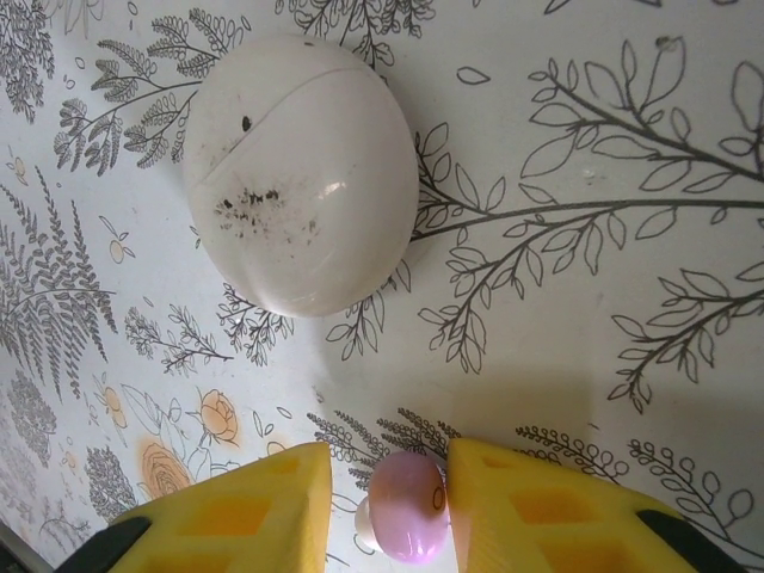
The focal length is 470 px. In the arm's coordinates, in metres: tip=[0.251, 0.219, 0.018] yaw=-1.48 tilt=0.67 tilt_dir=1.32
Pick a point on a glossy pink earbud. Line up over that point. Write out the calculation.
Glossy pink earbud: at (408, 525)
Going straight down, the gripper lands at: (391, 463)
Error right in the image ≈ 0.007 m
Error up in the image ≈ -0.009 m
Image right, in the arm's axes = (cos(yaw), sin(yaw)) = (cos(-1.48), sin(-1.48)) = (0.091, -0.996)
Image up, in the arm's axes = (-sin(yaw), cos(yaw)) = (0.996, 0.091)
Move = error right × image right + error up × image up = 0.007 × (0.091, -0.996) + (-0.009) × (0.996, 0.091) = (-0.008, -0.008) m
Goal = tip + move = (0.251, 0.219) + (-0.008, -0.008) = (0.243, 0.211) m
Length of the move = √((-0.008)² + (-0.008)²) = 0.011 m
Already lined up (within 0.02 m)? 0.011 < 0.02, so yes
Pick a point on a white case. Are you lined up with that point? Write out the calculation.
White case: at (299, 173)
Going straight down, the gripper lands at: (391, 463)
Error right in the image ≈ -0.005 m
Error up in the image ≈ 0.057 m
Image right, in the arm's axes = (cos(yaw), sin(yaw)) = (cos(-1.48), sin(-1.48)) = (0.091, -0.996)
Image up, in the arm's axes = (-sin(yaw), cos(yaw)) = (0.996, 0.091)
Move = error right × image right + error up × image up = -0.005 × (0.091, -0.996) + 0.057 × (0.996, 0.091) = (0.056, 0.010) m
Goal = tip + move = (0.251, 0.219) + (0.056, 0.010) = (0.307, 0.229) m
Length of the move = √(0.056² + 0.010²) = 0.057 m
Lined up (within 0.02 m)? 0.057 ≥ 0.02, so no
